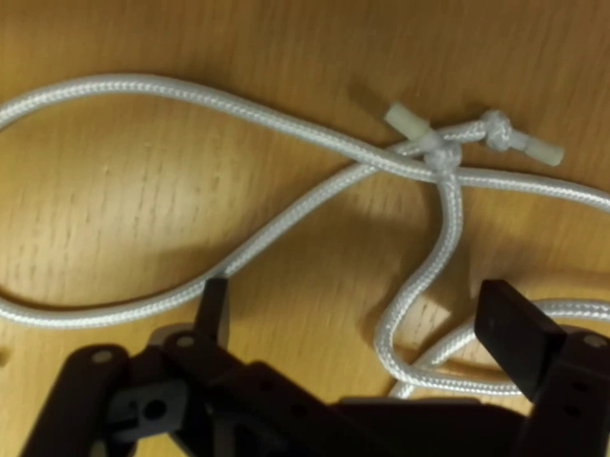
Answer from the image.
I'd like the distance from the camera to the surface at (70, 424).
Around 8.2 centimetres.
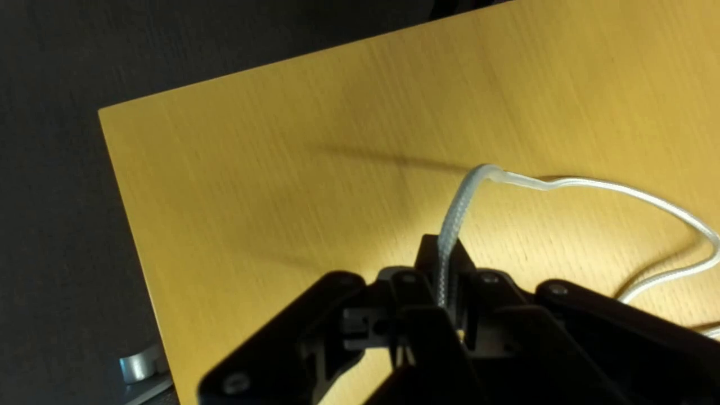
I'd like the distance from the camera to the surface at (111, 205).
Around 121.0 centimetres.
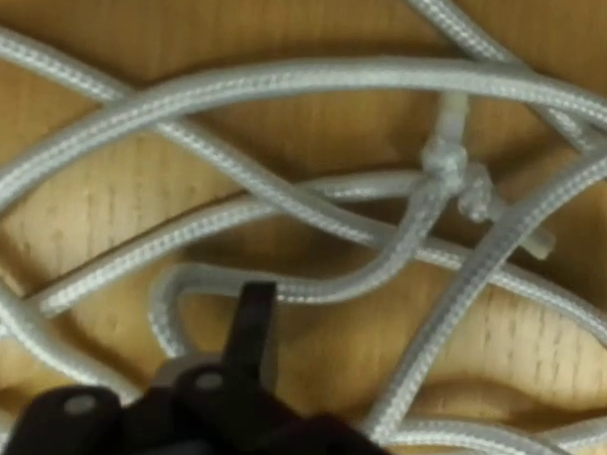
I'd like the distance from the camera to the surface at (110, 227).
Around 16.2 centimetres.
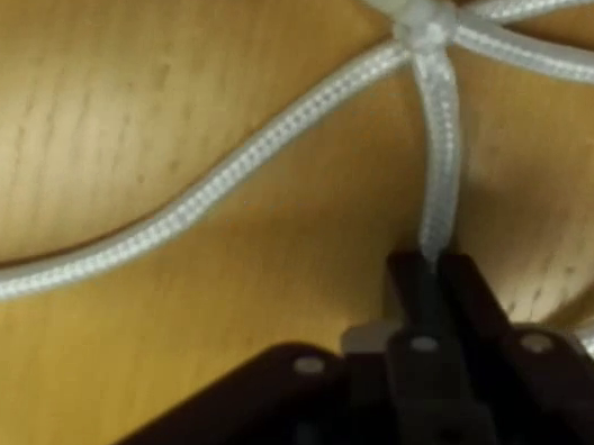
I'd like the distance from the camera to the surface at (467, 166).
Around 16.9 centimetres.
